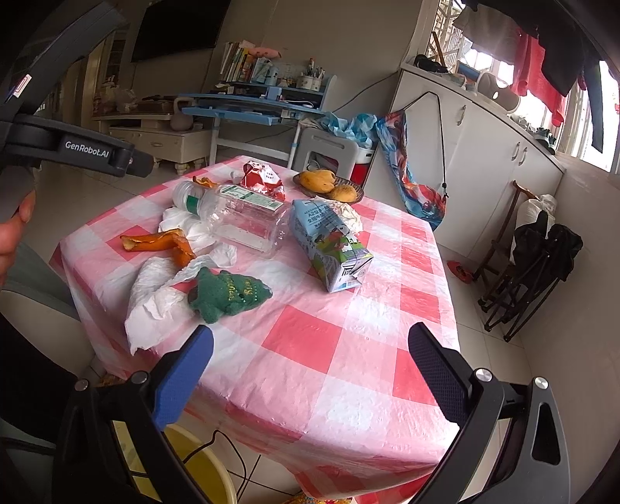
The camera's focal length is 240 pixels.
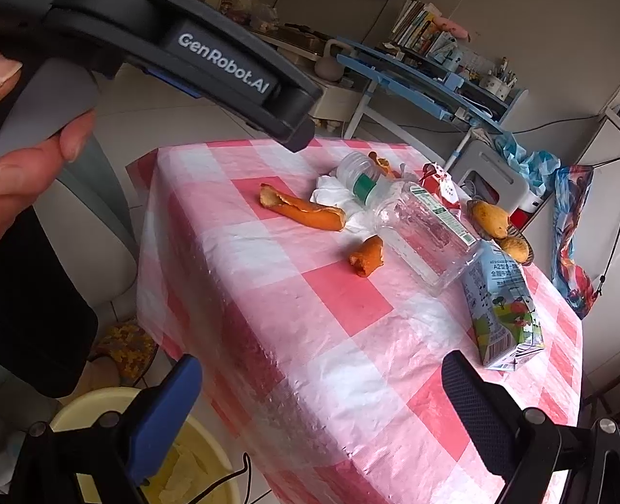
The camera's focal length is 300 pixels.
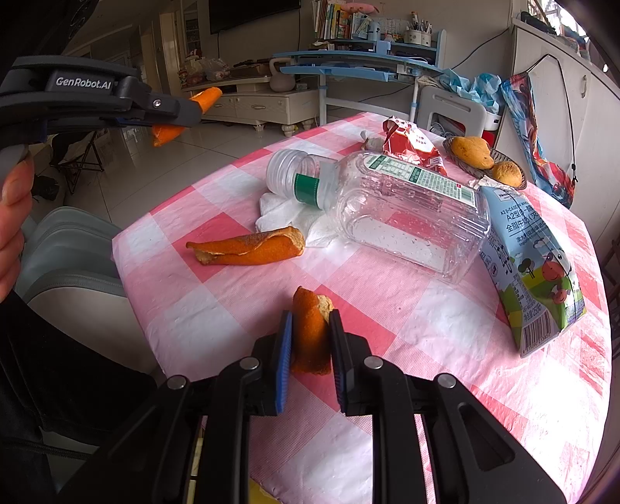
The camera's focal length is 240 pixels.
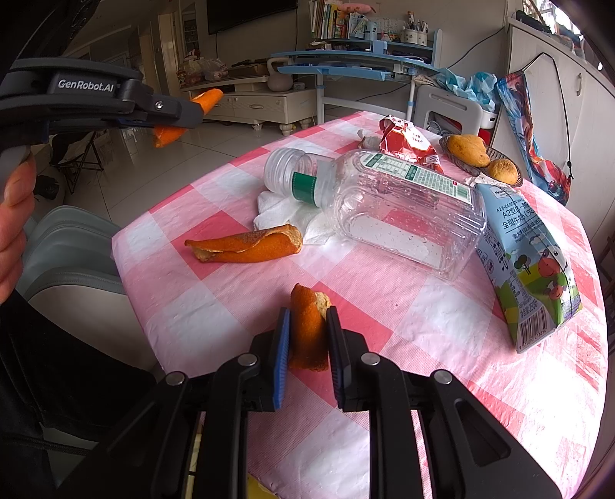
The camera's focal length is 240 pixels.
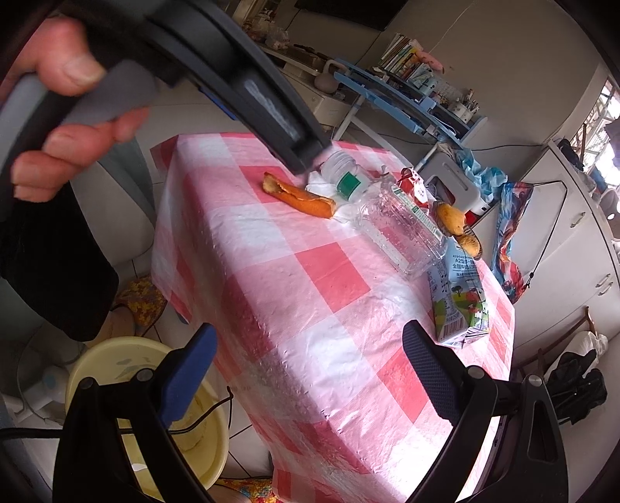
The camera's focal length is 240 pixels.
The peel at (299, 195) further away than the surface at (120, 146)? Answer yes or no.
No
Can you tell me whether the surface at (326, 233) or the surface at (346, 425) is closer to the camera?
The surface at (346, 425)
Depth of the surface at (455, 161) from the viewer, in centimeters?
99.2 cm
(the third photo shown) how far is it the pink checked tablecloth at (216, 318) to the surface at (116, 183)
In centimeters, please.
187.2 cm
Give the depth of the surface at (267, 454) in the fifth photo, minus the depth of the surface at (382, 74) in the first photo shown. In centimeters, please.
-65.5 cm
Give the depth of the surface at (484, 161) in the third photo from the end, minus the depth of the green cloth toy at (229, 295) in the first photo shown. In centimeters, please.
6.3 cm
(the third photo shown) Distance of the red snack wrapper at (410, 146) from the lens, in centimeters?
23.0 cm
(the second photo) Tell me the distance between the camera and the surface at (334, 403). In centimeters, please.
14.6 cm
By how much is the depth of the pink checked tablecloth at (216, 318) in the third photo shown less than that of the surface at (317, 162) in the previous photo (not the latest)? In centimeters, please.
3.2 cm
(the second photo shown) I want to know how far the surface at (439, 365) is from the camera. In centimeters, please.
19.4 cm
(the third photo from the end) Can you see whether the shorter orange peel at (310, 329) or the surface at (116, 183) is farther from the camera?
The surface at (116, 183)
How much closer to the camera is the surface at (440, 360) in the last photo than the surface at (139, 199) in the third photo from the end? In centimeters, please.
97.7 cm
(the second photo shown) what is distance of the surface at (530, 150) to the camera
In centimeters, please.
106.4 cm
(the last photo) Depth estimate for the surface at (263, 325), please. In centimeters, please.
14.4 cm
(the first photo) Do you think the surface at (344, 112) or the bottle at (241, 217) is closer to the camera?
The bottle at (241, 217)
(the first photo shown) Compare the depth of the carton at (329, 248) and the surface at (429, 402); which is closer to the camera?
The surface at (429, 402)
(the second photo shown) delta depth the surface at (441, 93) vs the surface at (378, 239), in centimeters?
68.5 cm
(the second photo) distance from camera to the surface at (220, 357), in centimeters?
22.2 cm
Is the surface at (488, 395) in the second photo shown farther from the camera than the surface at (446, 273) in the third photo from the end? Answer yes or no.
No
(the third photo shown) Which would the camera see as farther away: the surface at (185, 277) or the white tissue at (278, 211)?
The white tissue at (278, 211)
